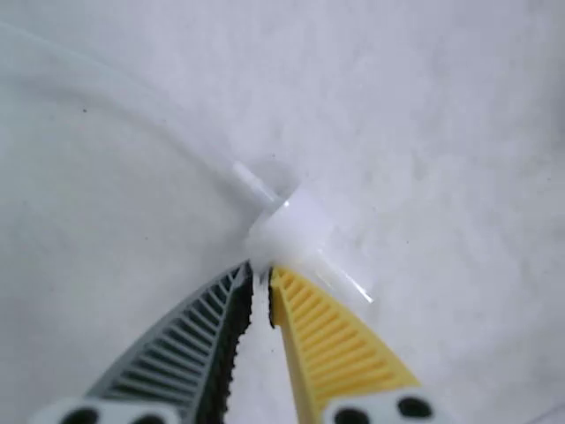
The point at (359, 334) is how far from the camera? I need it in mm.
95
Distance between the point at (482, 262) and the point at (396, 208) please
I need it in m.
0.033
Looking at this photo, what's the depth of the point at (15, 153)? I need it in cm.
14.6
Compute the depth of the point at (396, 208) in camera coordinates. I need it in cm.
13.2
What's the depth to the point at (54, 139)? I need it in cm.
14.3
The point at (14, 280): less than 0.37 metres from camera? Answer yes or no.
yes
